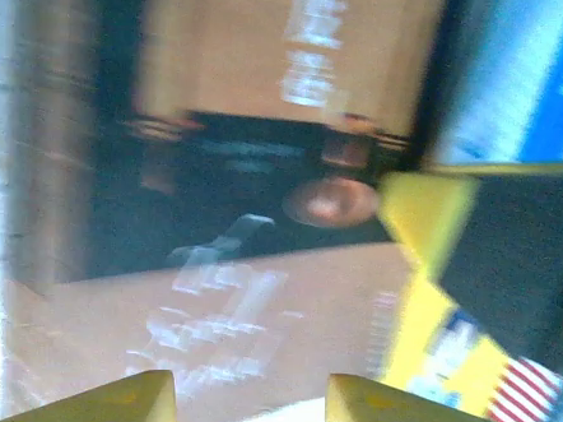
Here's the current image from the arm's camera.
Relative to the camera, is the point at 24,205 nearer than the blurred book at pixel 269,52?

yes

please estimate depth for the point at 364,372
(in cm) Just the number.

23.0

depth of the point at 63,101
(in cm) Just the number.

11.3

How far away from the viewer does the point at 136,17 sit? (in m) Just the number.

0.117

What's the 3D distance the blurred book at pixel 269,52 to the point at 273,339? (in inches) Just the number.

4.0

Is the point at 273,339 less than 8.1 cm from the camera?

no

